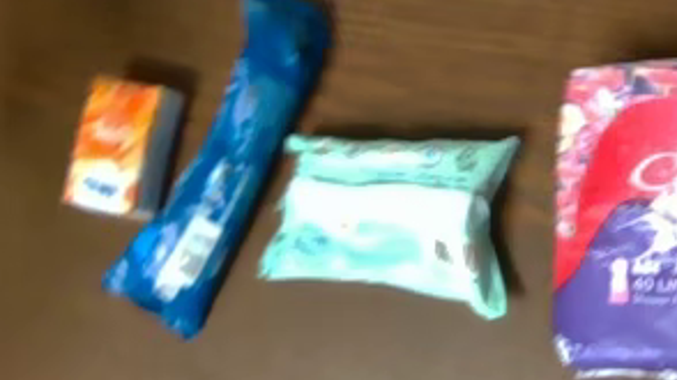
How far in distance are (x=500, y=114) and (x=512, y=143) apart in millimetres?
32

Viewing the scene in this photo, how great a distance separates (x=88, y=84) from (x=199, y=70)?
0.273 feet

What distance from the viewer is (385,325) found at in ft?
1.24

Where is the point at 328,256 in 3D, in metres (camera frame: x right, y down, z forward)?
(-0.004, 0.032, 0.367)

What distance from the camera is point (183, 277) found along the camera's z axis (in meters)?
0.40

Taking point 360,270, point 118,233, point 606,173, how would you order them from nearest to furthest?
point 606,173 < point 360,270 < point 118,233

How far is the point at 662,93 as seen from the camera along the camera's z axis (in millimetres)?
285

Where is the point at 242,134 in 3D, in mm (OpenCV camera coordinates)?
(-48, -29, 390)

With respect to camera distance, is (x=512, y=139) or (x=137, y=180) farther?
(x=137, y=180)

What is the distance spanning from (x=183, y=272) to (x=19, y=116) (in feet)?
0.63

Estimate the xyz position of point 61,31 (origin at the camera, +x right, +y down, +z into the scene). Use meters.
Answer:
(-0.183, -0.106, 0.504)

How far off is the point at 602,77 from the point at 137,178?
0.822 feet

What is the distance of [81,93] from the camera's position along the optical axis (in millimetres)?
486

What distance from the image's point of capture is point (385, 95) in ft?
1.30

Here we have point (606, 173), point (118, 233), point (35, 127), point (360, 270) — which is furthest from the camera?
point (35, 127)

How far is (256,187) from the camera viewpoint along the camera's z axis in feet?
1.31

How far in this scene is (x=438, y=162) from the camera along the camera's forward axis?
1.121 feet

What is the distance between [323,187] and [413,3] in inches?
4.60

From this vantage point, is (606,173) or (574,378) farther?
(574,378)

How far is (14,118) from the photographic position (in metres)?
0.51

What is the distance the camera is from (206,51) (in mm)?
451

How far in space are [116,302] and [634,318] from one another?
0.30m
